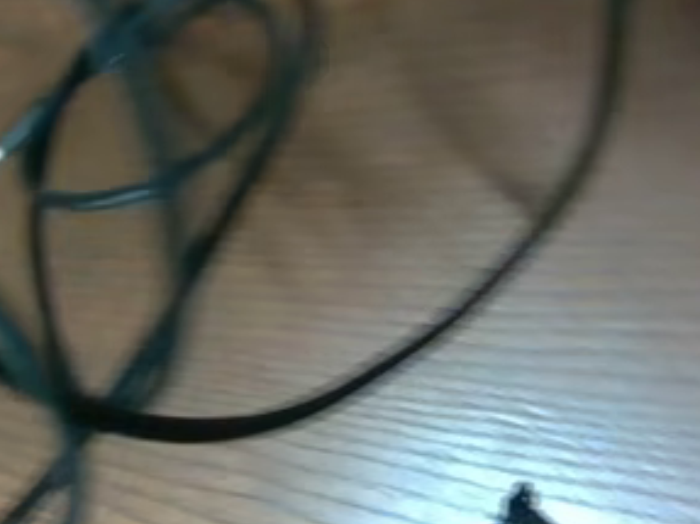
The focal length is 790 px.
Q: If you measured from the camera, would pixel (15,442) or pixel (371,515) be closer?
A: pixel (371,515)
Q: If you measured from the camera, would pixel (240,57) or pixel (628,298) be closer?
A: pixel (628,298)
Q: How far is pixel (628,298) to pixel (381,76) (cm)? No need to be exact. Leave out the unit.
A: 9
Q: How far is pixel (303,220) from me, looking through this camera (cm)? No need to be exact. Leave out the unit.
A: 25
